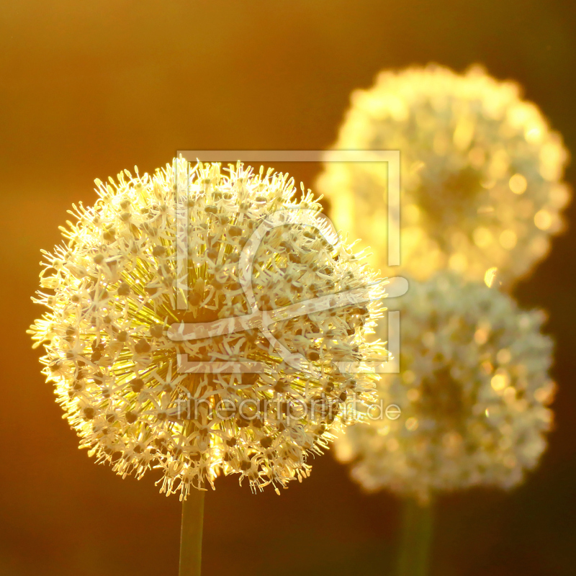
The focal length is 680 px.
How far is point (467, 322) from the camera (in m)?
0.288
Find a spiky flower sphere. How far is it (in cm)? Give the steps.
Location: (142, 309)
Edges: (56, 248), (350, 415)
Size in the image = sqrt((350 - 56)^2 + (415 - 248)^2) = 338 px
Actual size: about 10.0 cm
Distance from the camera = focal length * actual size / size in the image = 680 * 10.0 / 338 = 20.1 cm
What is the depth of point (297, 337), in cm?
19.6
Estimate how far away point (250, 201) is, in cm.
20.9
